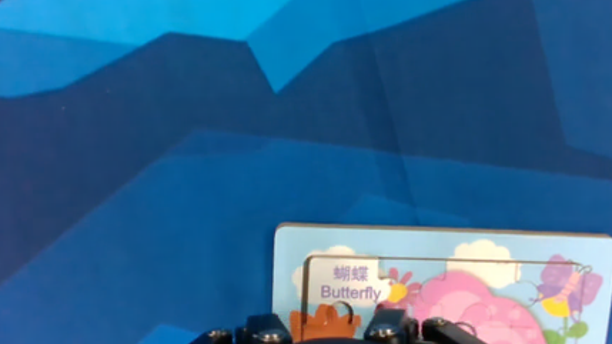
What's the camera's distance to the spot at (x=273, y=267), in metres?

Approx. 0.274 metres

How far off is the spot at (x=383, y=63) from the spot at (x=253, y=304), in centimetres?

Approx. 11.5 centimetres

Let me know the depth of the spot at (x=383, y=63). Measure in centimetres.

Approx. 25.6 centimetres

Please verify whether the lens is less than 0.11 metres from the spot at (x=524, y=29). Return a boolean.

False

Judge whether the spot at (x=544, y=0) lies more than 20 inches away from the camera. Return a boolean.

False

